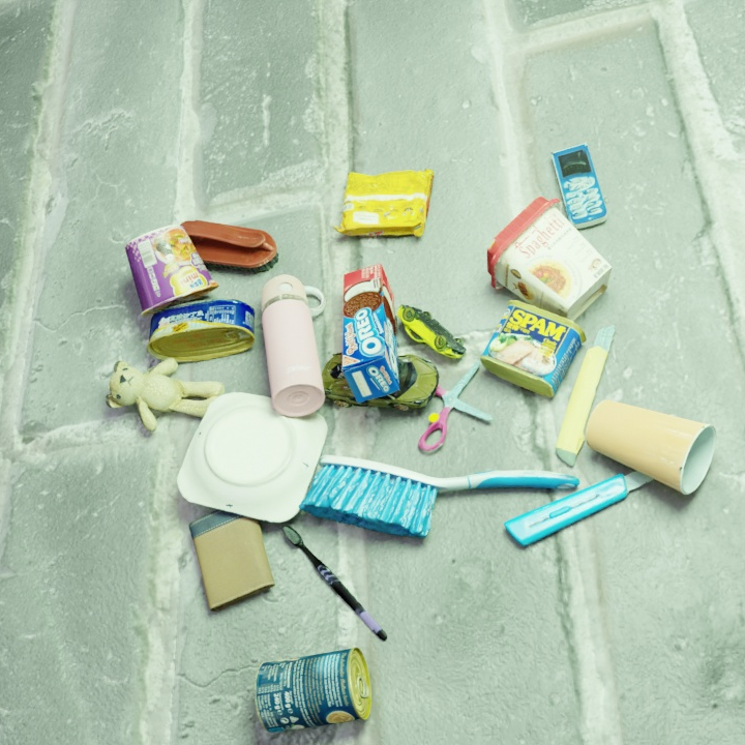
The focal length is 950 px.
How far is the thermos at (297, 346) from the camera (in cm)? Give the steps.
Opposite edges: (292, 275), (293, 417)
Physical size across the view ≈ 18.2 cm
Apparent size = √((293 − 292)² + (417 − 275)²) = 142 px
Distance from the camera = focal length × physical size ÷ apparent size = 950 × 18.2 ÷ 142 = 121.8 cm
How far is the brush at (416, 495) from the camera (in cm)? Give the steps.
Opposite edges: (317, 468), (577, 488)
Physical size across the view ≈ 30.2 cm
Apparent size = √((577 − 317)² + (488 − 468)²) = 261 px
Distance from the camera = focal length × physical size ÷ apparent size = 950 × 30.2 ÷ 261 = 109.9 cm
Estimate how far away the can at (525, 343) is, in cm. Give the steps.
Opposite edges: (496, 327), (570, 367)
Physical size across the view ≈ 10.0 cm
Apparent size = √((570 − 496)² + (367 − 327)²) = 84 px
Distance from the camera = focal length × physical size ÷ apparent size = 950 × 10.0 ÷ 84 = 113.1 cm
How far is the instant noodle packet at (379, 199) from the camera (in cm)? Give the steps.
Opposite edges: (343, 203), (429, 203)
Physical size across the view ≈ 11.7 cm
Apparent size = 429 − 343 = 86 px
Distance from the camera = focal length × physical size ÷ apparent size = 950 × 11.7 ÷ 86 = 129.2 cm
